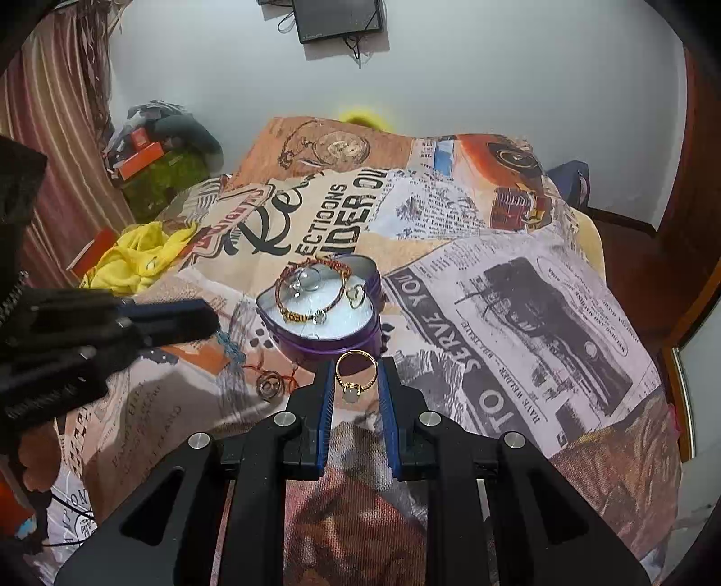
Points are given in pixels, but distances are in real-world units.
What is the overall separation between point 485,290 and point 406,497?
0.175 metres

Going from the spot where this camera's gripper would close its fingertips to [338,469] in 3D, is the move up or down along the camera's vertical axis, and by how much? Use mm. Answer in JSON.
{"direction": "down", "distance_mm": 63}

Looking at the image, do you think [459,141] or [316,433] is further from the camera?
[459,141]

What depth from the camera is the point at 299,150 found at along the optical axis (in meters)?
0.565

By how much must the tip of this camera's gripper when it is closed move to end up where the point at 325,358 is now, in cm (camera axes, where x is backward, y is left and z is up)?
(-4.3, 1.8, -0.1)

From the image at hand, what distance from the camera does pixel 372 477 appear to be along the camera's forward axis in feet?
0.438

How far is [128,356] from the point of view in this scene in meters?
0.079

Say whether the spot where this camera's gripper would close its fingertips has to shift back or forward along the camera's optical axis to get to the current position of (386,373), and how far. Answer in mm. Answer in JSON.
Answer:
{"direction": "back", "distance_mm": 21}

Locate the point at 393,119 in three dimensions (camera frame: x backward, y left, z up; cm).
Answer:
(-118.1, -20.8, 89.9)

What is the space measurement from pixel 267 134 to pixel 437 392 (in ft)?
2.387

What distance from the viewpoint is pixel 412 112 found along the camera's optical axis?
112.8cm

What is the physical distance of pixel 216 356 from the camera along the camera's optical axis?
0.650 feet

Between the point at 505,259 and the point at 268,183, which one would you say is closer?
the point at 505,259

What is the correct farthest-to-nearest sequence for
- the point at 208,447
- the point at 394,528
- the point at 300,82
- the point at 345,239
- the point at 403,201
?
the point at 300,82 > the point at 403,201 > the point at 345,239 > the point at 394,528 > the point at 208,447

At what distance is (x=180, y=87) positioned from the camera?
1.110 meters

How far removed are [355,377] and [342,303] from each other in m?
0.060

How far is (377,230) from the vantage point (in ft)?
0.984

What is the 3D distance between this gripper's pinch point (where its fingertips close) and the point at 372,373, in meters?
0.054

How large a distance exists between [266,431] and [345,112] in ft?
4.917

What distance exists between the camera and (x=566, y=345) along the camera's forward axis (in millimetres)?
162

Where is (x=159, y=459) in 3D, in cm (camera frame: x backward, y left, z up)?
(-12.6, 12.5, -10.4)

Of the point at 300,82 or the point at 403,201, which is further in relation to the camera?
the point at 300,82

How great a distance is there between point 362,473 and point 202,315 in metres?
0.120

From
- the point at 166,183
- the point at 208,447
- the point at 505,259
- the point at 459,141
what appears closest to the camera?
the point at 208,447

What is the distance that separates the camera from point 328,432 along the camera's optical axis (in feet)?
0.267

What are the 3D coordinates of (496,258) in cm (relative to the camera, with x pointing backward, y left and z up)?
(-24.4, -14.2, 3.9)

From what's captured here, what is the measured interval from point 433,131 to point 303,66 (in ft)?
2.452
